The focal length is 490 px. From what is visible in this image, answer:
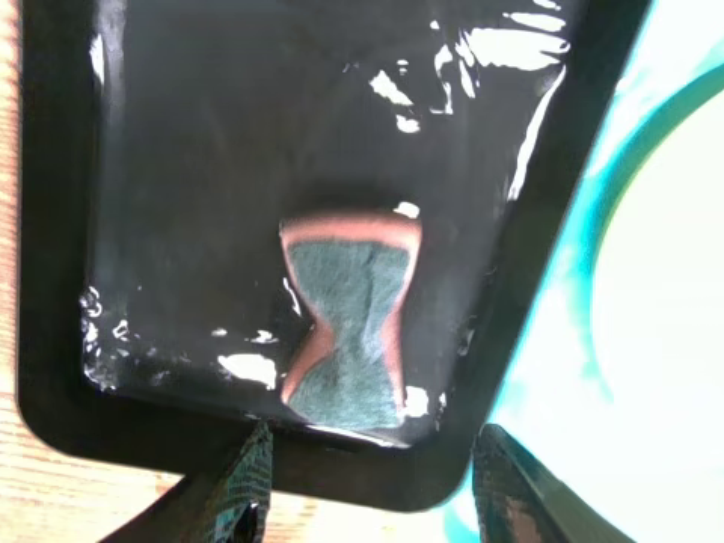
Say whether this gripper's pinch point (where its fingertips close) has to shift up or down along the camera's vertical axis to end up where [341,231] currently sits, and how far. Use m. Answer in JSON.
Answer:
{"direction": "up", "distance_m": 0.049}

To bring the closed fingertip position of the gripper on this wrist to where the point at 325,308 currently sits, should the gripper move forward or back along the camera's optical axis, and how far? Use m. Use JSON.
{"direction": "forward", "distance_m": 0.103}

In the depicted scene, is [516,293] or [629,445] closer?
[516,293]

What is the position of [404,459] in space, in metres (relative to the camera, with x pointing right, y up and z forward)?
(0.021, -0.092, 0.239)

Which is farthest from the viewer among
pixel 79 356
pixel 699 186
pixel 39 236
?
pixel 79 356

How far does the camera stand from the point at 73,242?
0.664 ft

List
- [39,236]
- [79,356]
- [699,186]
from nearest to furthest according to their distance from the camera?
[39,236], [699,186], [79,356]

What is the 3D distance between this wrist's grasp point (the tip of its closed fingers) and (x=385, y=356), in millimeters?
114

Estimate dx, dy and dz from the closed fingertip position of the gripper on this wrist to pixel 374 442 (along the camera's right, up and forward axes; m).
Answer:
(0.005, -0.051, 0.147)

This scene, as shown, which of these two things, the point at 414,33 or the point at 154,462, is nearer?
the point at 414,33

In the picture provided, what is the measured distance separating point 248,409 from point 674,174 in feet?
0.716

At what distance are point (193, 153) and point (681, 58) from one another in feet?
0.637

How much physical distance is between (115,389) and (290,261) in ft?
0.379

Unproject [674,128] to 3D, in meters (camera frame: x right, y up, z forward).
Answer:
(0.127, 0.058, 0.194)

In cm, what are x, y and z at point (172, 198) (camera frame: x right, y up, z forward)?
(-7.8, 3.0, 20.4)

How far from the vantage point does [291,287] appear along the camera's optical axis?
0.708 ft

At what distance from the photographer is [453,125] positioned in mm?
193

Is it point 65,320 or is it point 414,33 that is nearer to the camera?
point 414,33

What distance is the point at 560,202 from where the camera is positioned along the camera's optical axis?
0.176 metres

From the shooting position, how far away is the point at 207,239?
0.688ft

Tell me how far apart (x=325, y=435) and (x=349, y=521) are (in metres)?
0.063

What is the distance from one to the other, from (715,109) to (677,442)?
165 millimetres

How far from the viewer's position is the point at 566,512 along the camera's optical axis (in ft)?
0.200

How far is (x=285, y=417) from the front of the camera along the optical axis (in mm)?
240

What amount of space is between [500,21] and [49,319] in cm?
21.1

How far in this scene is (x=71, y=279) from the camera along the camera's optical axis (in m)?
0.208

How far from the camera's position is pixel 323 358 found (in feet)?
0.681
